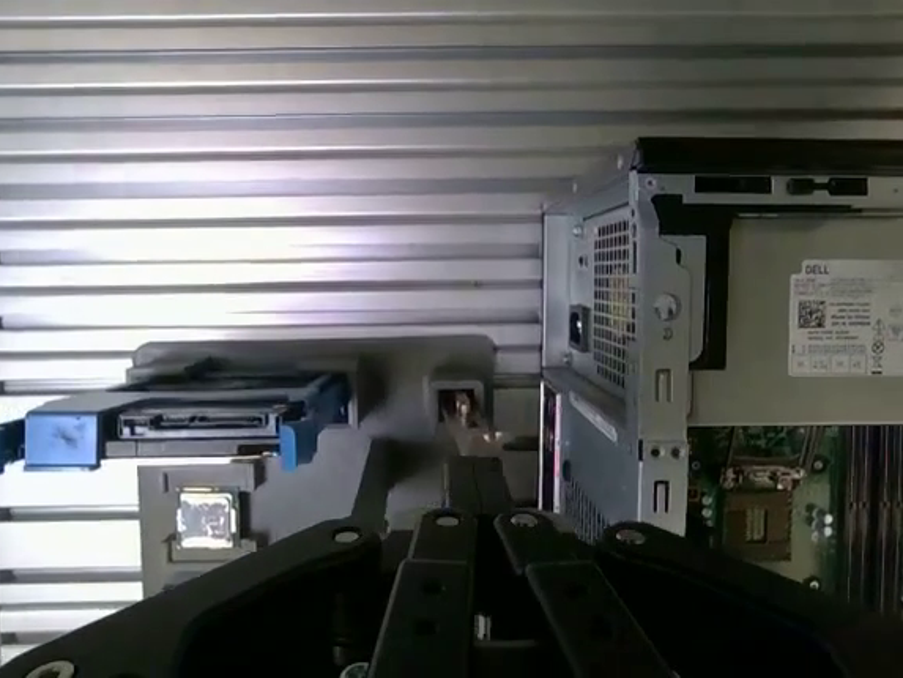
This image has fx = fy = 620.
Q1. If this photo were placed immediately to the left of another photo, would the square silver processor chip @ (208,513) be closer to the join than to this photo's outer edge?
A1. no

Q2. Moving the square silver processor chip @ (208,513) away from the photo's centre by pushing: which side is the pusher on, right or left?
A2. right

